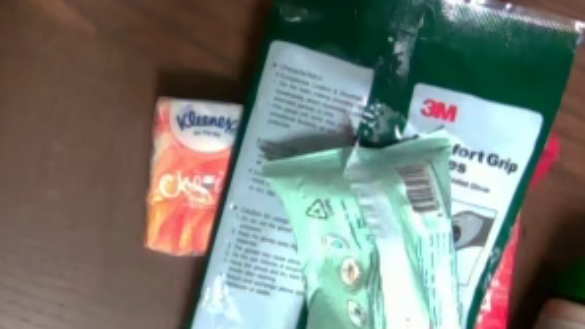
What's the camera's distance to point x=479, y=44? Use a full sentence.
Answer:
Point x=479, y=44 lies at roughly 313mm from the camera.
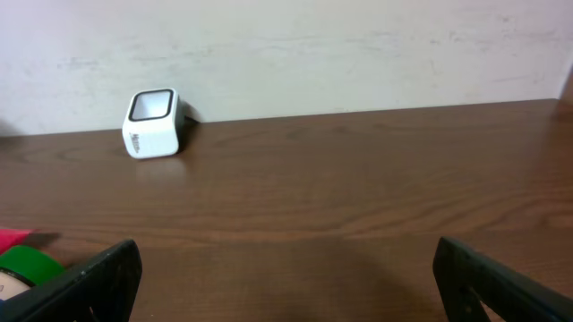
What's the camera's distance to point x=525, y=146? Use a full sentence.
Answer:
Point x=525, y=146 lies at roughly 439mm from the camera.
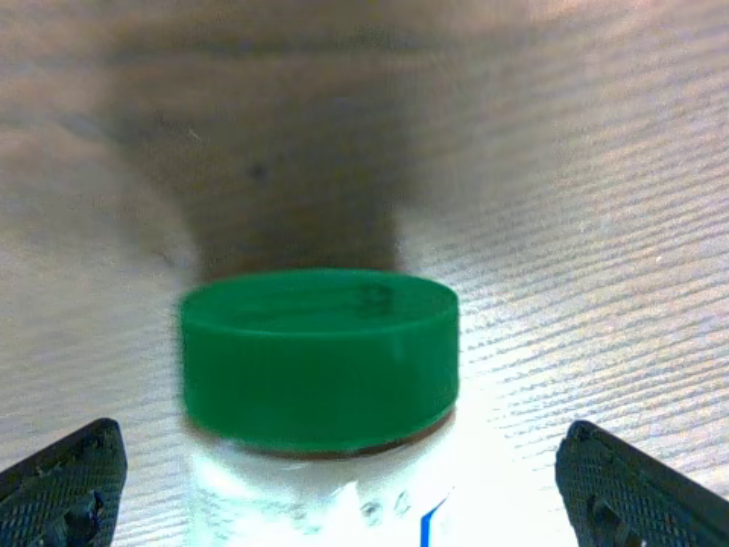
What's the camera's distance to point x=621, y=414? Use a full sentence.
Answer:
Point x=621, y=414 lies at roughly 171mm from the camera.
